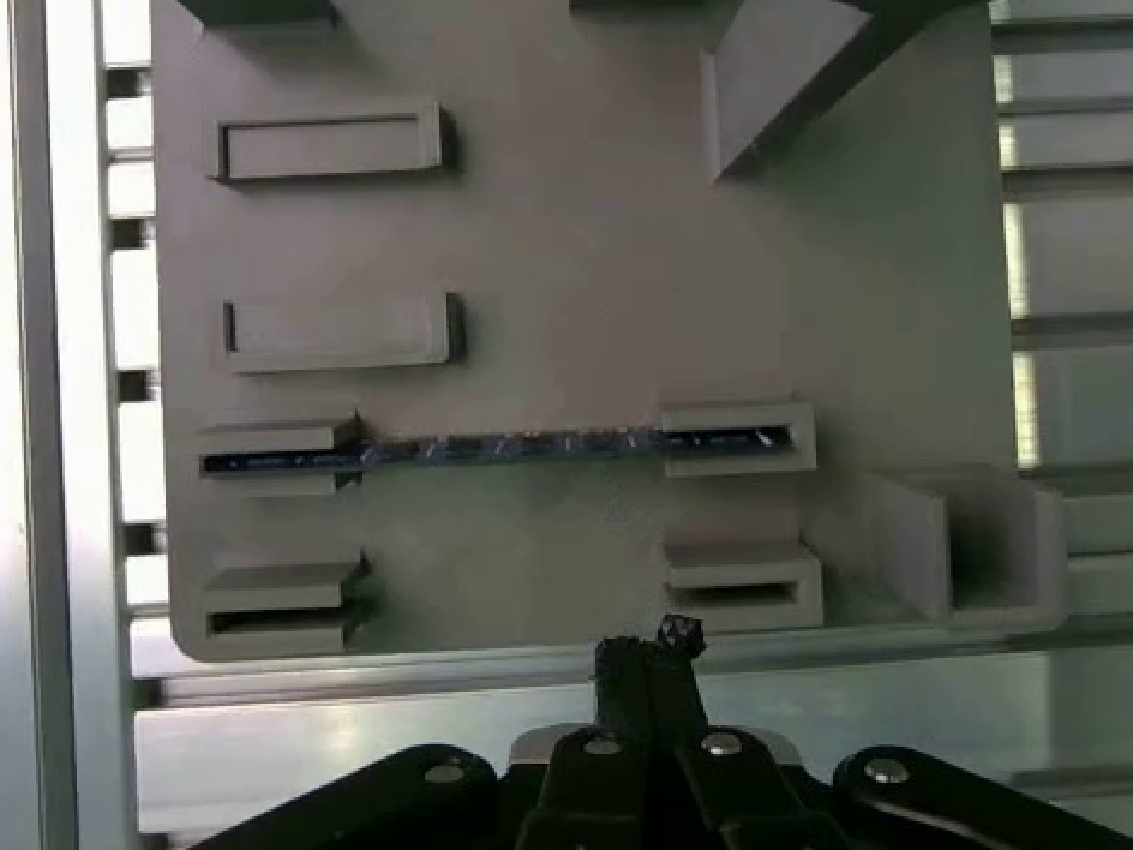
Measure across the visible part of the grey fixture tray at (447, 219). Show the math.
Physical span ≈ 21.8 cm
Edge pixels: (156, 233), (1000, 200)
Span in the image = √((1000 − 156)² + (233 − 200)²) = 845 px
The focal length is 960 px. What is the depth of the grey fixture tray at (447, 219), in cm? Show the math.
Depth = focal length × physical span / span in the image = 960 × 21.8 / 845 = 24.8 cm
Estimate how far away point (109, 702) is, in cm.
24.3
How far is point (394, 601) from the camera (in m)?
0.240
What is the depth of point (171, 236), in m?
0.241
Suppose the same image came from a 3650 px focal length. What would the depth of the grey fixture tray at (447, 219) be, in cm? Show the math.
Depth = focal length × physical span / span in the image = 3650 × 21.8 / 845 = 94.2 cm
